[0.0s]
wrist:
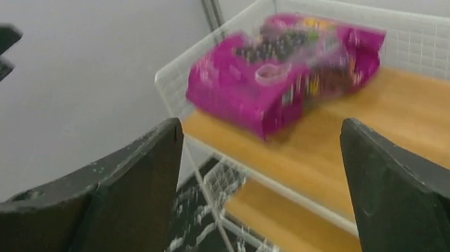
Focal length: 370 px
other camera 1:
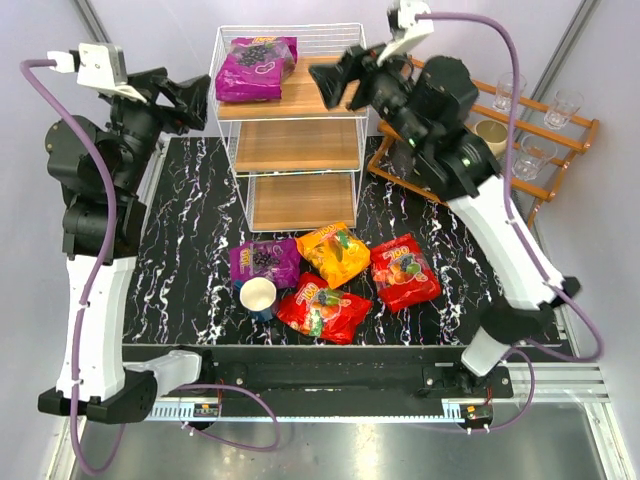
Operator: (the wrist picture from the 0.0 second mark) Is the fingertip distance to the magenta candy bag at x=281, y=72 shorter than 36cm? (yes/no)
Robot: yes
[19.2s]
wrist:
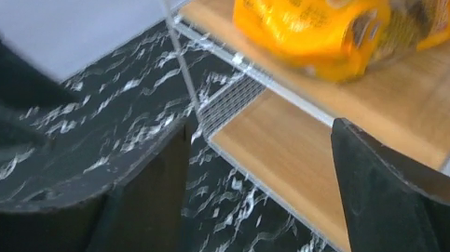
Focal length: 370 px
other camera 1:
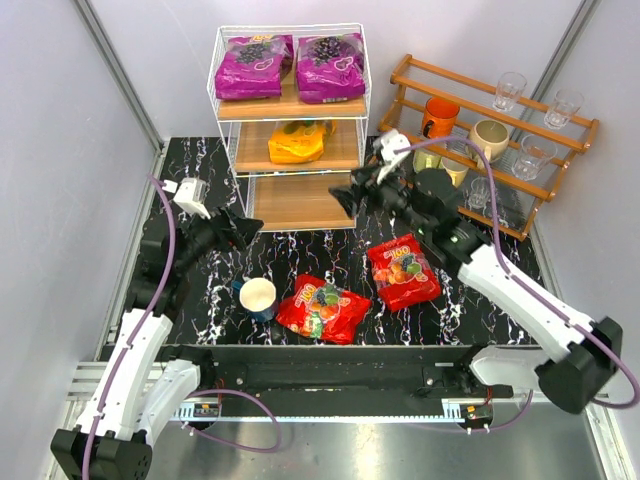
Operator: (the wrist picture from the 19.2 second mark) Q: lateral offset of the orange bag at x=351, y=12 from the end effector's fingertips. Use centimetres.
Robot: right: 6.1cm
